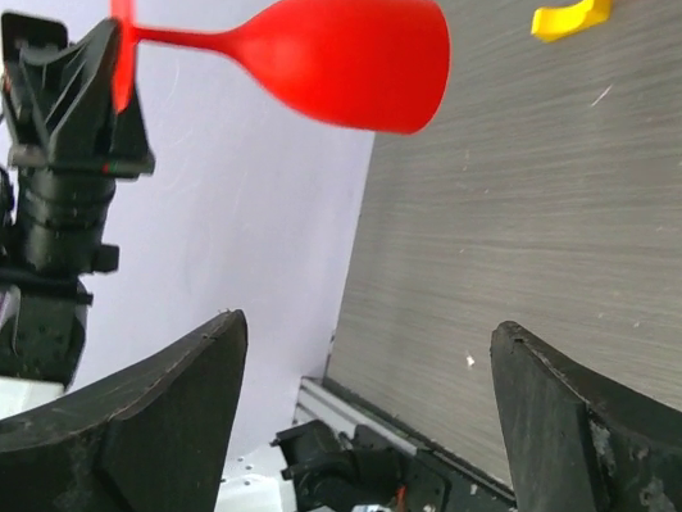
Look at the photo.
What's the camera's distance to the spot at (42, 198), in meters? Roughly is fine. 0.37 m
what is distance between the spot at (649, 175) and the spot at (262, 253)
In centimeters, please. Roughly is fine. 60 cm
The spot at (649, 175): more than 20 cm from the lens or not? yes
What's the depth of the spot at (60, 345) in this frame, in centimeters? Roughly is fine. 42 cm
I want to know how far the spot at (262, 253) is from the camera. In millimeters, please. 897 mm
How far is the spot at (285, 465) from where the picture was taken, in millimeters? 582 mm
